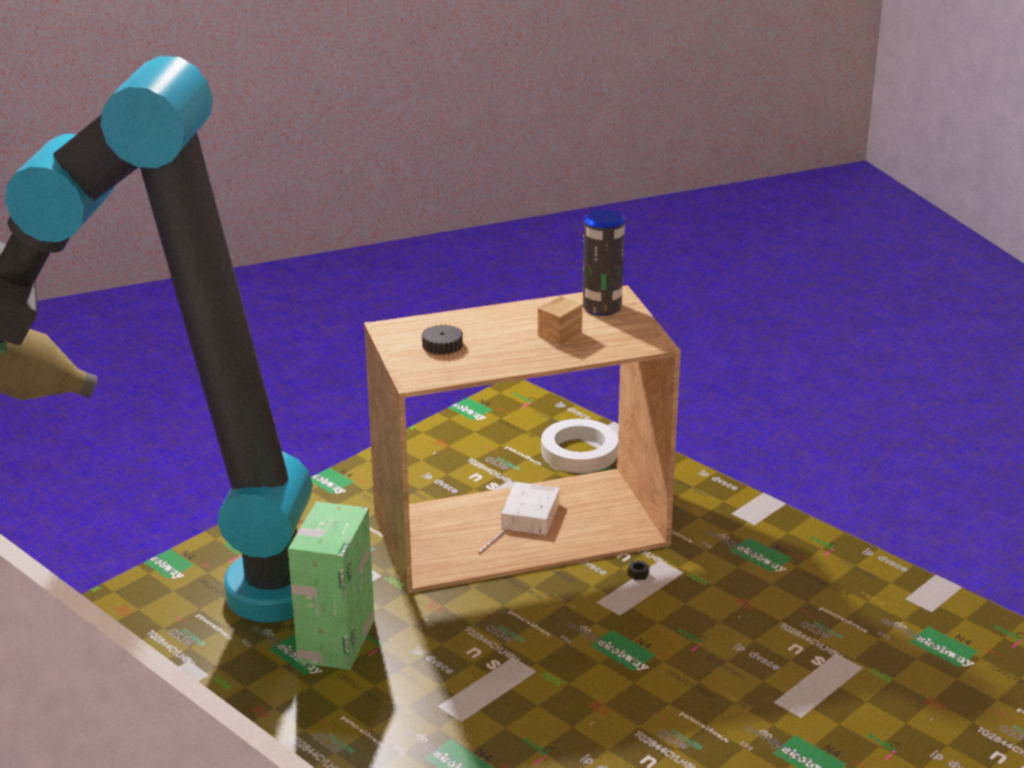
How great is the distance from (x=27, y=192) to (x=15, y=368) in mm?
246

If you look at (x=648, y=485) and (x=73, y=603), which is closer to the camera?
(x=73, y=603)

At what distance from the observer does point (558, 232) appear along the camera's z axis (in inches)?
197.78

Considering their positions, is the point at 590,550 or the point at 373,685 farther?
the point at 590,550

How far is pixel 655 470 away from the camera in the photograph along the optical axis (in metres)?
2.31

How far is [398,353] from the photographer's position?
2.16 metres

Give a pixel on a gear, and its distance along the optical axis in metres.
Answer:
[442, 339], 2.160 metres

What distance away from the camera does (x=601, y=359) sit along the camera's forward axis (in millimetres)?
2148

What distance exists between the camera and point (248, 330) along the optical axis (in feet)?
6.67

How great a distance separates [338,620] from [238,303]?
0.40m

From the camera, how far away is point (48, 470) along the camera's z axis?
390.1 centimetres

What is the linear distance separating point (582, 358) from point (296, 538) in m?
0.43

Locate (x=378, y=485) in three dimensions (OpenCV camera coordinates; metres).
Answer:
(-0.182, 0.138, 2.318)

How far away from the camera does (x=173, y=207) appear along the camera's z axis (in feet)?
6.31

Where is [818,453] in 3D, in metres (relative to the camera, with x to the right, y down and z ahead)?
(0.713, 0.162, 3.952)

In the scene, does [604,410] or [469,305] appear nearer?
[604,410]

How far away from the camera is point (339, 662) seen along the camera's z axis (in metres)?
2.09

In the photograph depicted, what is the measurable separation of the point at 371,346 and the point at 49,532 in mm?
1727
